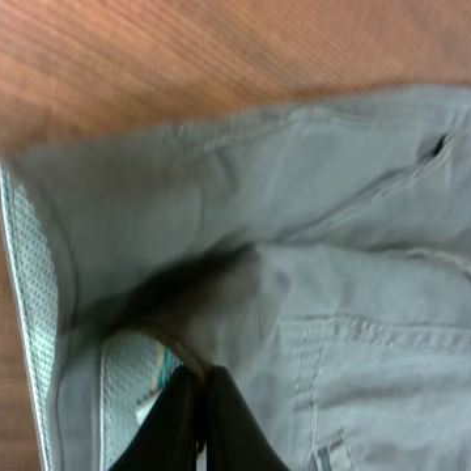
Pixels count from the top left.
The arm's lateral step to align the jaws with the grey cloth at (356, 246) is 6.6 centimeters to the right.
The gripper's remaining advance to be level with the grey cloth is 9.3 centimeters.
